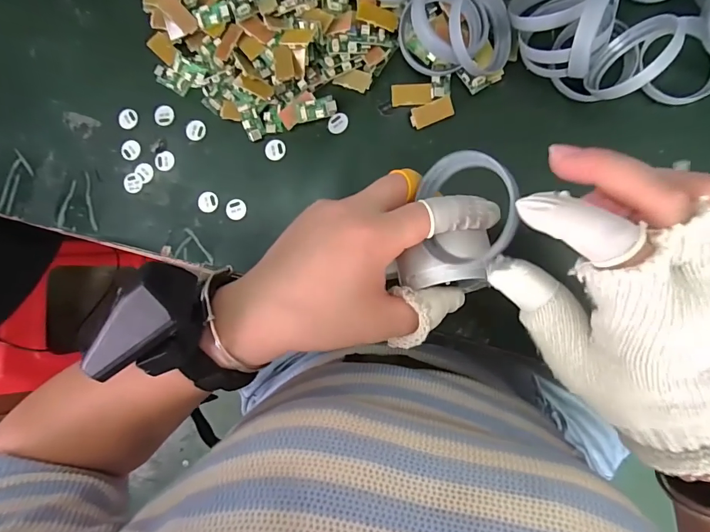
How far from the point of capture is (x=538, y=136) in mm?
317

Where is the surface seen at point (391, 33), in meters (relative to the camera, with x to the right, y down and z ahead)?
(0.028, -0.180, 0.319)

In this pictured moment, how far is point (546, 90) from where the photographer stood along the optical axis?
31.4cm

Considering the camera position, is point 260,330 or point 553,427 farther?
point 553,427

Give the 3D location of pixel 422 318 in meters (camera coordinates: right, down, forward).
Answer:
(0.037, 0.029, 0.224)

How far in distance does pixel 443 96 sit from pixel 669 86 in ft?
0.54

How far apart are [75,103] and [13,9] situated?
118 millimetres

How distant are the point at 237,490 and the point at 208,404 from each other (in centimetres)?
30.6

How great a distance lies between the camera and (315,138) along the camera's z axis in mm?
335

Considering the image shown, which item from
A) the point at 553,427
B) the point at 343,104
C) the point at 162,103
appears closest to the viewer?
the point at 553,427

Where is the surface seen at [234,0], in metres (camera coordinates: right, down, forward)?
(-0.097, -0.214, 0.333)

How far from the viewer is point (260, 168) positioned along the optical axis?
1.121 ft

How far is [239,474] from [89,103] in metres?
0.35

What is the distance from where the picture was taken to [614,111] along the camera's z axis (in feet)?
1.02

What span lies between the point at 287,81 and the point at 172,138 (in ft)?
0.37

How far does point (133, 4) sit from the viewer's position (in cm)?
37.0

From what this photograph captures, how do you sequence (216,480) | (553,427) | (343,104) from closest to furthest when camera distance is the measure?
1. (216,480)
2. (553,427)
3. (343,104)

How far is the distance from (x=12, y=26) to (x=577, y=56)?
495 mm

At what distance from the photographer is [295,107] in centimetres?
33.2

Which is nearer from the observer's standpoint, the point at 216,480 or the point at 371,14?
the point at 216,480

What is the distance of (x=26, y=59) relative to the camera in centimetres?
38.9

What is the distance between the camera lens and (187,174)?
0.35 metres
